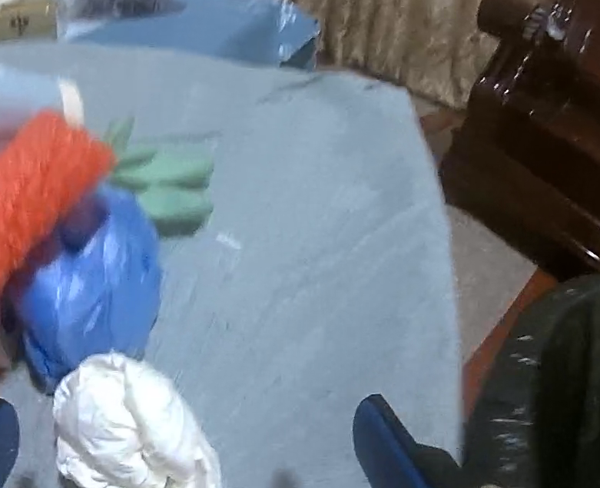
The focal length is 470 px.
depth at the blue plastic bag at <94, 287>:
6 in
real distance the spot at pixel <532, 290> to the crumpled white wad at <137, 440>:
47 in
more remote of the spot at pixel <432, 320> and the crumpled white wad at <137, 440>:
the spot at pixel <432, 320>
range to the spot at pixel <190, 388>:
7 in
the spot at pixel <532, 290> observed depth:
44 in
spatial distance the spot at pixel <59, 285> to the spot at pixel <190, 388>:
3 in
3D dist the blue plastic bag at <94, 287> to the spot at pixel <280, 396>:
3 in
